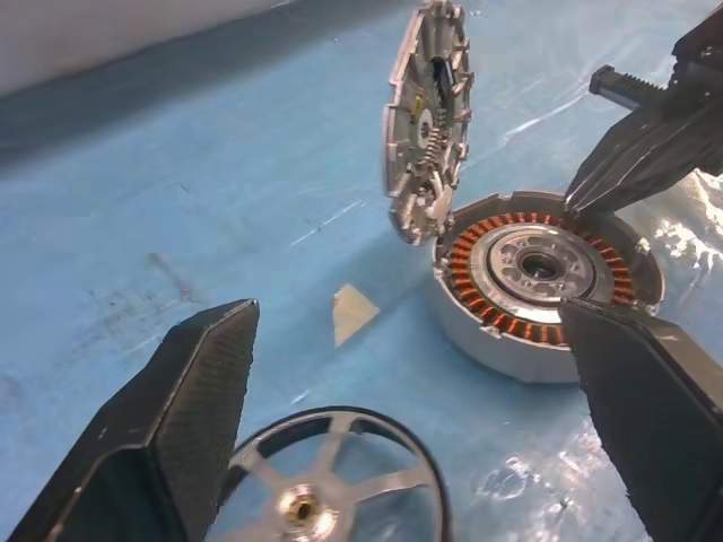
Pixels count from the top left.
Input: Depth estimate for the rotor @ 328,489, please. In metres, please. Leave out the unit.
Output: 0.142
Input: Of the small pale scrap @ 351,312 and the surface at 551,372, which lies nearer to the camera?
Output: surface at 551,372
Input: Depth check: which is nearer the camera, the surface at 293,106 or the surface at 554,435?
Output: surface at 554,435
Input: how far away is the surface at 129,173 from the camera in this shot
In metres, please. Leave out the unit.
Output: 0.320
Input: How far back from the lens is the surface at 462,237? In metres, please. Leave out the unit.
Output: 0.212
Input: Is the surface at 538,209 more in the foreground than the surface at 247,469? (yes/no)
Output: No
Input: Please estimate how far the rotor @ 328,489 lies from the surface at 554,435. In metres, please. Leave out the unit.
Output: 0.092
